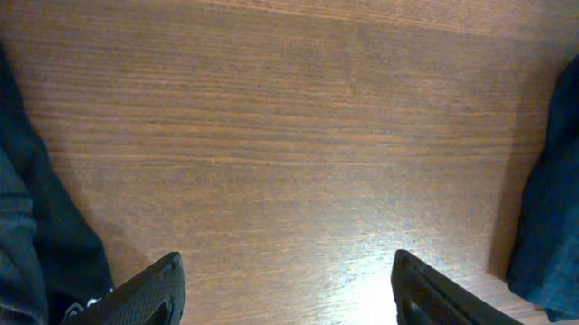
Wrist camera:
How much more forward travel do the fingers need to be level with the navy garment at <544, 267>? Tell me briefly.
Approx. 10.5 cm.

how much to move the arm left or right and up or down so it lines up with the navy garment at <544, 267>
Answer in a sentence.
Shift 20.7 cm to the right and 10.9 cm down.

